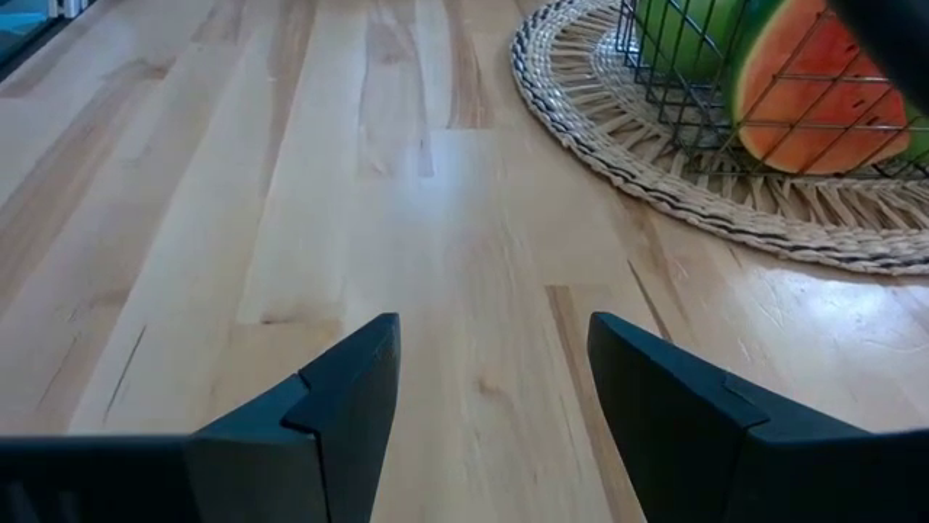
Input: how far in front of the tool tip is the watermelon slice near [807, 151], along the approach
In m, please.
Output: Roughly 0.160 m.
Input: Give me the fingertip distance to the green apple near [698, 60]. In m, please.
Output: Distance is 0.282 m.
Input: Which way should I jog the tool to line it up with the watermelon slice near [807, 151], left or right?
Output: My answer: right.
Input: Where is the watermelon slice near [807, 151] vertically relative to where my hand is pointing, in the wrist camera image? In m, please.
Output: Approximately 0.024 m up.
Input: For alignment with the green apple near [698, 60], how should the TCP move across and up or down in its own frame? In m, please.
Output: Move 0.144 m right and 0.072 m up.
